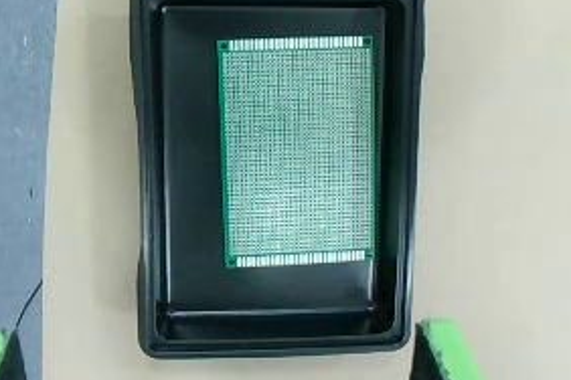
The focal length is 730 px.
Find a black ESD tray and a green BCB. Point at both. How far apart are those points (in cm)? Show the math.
Black ESD tray: at (175, 310), depth ≈ 38.0 cm
Green BCB: at (298, 150), depth ≈ 37.1 cm
Difference in the image plane ≈ 10.7 cm
Depth difference = 38.0 - 37.1 = 0.9 cm
Straight-line distance = √(difference in the image plane² + depth difference²) = √(10.7² + 0.9²) = 10.7 cm
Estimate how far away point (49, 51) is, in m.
1.224
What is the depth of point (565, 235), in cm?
38.9
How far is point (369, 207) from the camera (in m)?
0.375
